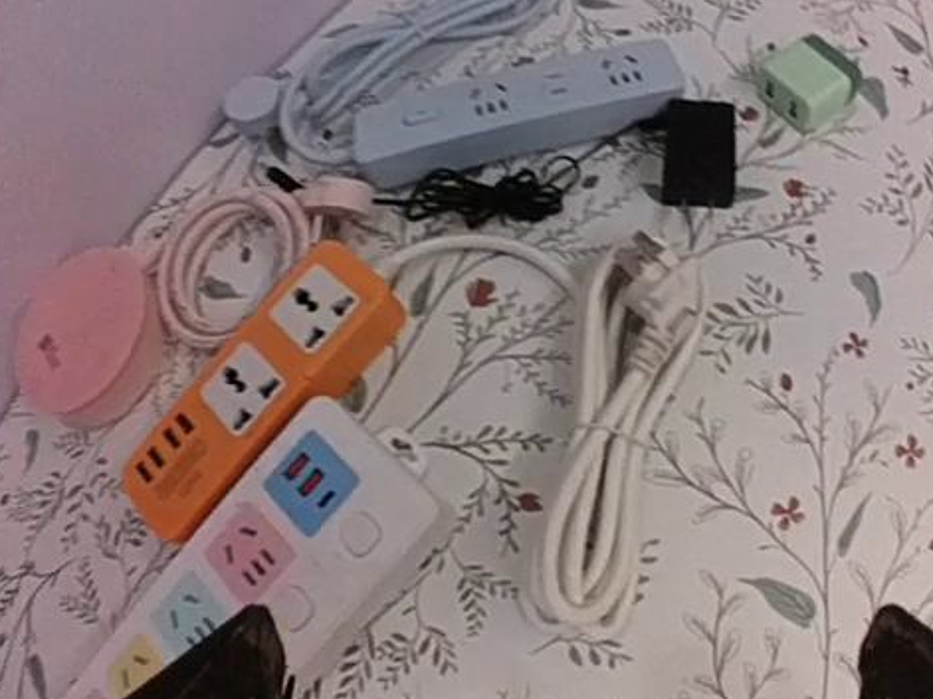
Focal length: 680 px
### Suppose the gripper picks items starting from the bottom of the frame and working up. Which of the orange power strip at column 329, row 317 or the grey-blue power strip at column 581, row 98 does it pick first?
the orange power strip

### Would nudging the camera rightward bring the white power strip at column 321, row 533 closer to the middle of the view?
no

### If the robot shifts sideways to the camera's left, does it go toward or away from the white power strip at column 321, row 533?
toward

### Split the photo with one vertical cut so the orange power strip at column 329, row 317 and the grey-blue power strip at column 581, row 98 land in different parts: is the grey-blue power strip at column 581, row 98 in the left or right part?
right

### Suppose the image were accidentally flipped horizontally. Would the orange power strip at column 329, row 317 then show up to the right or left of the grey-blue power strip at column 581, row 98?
right

